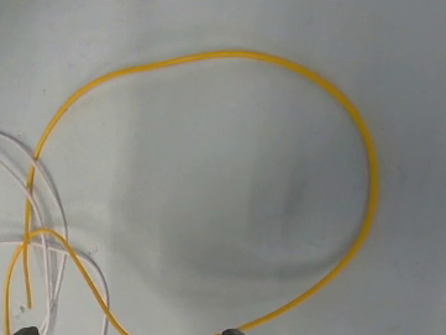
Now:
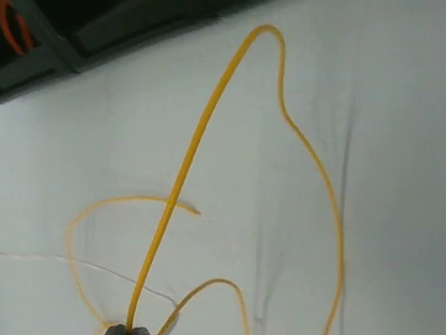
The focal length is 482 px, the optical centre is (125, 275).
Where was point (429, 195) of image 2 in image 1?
[151, 172]
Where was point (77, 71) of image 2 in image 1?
out of view
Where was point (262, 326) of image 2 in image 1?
[21, 310]
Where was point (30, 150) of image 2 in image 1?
out of view
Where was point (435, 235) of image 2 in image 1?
[159, 215]
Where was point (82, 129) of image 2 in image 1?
out of view
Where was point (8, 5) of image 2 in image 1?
out of view
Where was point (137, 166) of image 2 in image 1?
out of view
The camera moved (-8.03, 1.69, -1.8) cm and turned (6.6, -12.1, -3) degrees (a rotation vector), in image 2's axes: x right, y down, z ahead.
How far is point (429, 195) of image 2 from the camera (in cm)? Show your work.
Match in image 1: (151, 172)
Lens distortion: too large to triangulate
Depth ≈ 20.5 cm
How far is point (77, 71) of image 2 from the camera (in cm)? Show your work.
Match in image 1: out of view, so can't triangulate
Depth ≈ 33.8 cm
